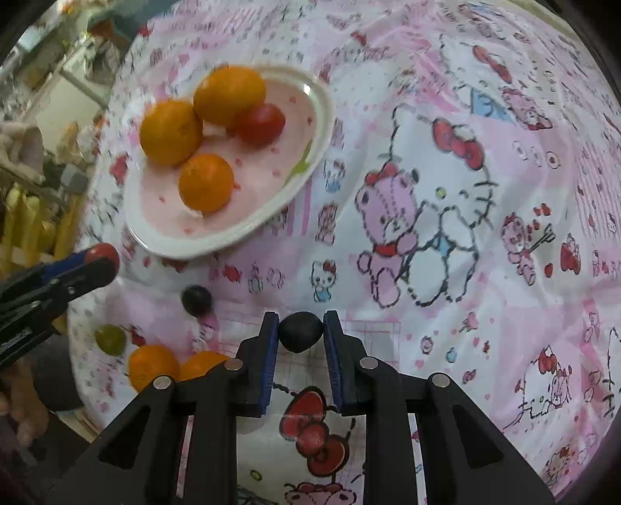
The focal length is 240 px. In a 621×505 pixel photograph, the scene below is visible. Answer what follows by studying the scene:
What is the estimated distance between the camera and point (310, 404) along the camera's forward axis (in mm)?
123

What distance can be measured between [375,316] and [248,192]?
122 millimetres

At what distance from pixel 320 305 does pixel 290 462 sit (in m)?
0.097

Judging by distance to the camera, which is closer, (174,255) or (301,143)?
(174,255)

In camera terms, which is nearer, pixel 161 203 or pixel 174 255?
pixel 174 255

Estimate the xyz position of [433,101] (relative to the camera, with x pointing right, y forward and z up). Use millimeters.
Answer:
(104, 136, 124)

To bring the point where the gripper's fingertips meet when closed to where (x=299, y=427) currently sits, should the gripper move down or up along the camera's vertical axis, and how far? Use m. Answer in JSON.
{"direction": "down", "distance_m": 0.061}

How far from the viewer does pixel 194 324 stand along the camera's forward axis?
156 mm

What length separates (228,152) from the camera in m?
0.185

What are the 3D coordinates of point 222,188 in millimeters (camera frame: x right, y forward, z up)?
(-54, 154, 48)

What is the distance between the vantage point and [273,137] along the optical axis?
168 mm

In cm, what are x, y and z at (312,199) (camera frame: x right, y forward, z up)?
(0.7, 15.1, 3.8)

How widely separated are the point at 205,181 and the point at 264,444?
171 millimetres

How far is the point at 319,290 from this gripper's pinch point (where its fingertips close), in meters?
0.022

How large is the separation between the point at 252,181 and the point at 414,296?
0.137 m

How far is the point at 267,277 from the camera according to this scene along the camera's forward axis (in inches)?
5.84

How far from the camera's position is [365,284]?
0.132 m

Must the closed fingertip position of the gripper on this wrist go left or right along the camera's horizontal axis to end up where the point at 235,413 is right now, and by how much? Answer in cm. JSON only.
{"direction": "left", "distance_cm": 2.2}

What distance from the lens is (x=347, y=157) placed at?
5.93 inches

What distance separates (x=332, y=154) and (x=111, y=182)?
234 mm

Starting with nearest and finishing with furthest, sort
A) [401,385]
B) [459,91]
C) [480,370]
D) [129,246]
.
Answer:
1. [401,385]
2. [480,370]
3. [459,91]
4. [129,246]

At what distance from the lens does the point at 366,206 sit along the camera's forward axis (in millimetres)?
133

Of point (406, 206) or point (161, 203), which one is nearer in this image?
point (406, 206)

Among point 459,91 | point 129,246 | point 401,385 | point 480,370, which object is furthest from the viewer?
point 129,246

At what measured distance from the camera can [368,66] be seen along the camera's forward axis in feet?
0.542

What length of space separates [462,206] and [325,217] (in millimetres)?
90

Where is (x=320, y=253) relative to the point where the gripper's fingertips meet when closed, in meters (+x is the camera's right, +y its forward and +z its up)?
(0.010, 0.009, 0.040)
